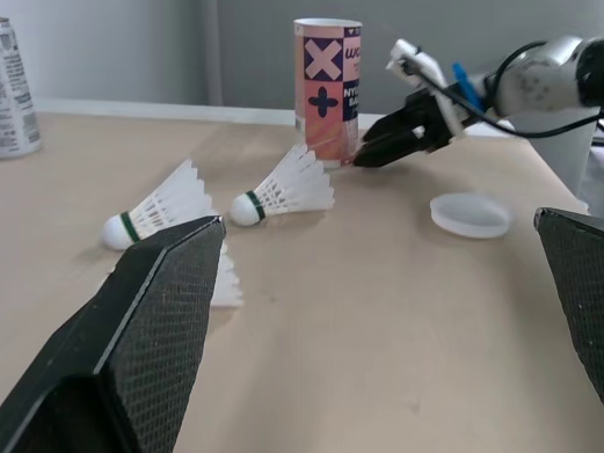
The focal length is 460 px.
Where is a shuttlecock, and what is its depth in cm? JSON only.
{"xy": [180, 201], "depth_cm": 34.1}
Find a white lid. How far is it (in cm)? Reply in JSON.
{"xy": [467, 214], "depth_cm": 39.4}
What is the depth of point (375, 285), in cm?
30.4
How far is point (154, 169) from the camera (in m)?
0.489
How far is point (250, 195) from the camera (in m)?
0.361
